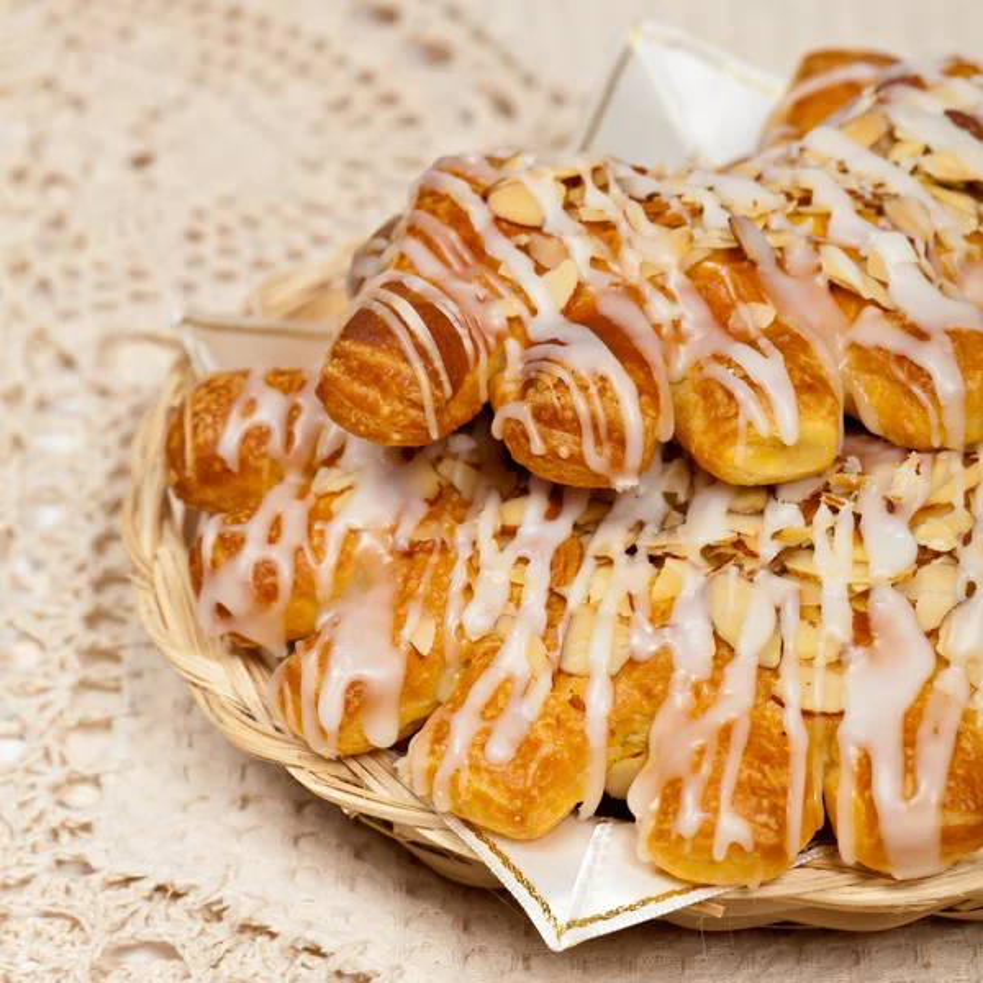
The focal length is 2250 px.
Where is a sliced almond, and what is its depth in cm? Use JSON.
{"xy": [736, 613], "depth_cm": 40.8}
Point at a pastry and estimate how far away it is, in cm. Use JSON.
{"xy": [823, 89], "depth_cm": 50.3}
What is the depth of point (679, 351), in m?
0.412
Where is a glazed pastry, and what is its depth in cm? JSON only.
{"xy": [575, 330], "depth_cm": 40.9}
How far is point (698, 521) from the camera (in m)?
0.417
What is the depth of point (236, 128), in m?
0.635
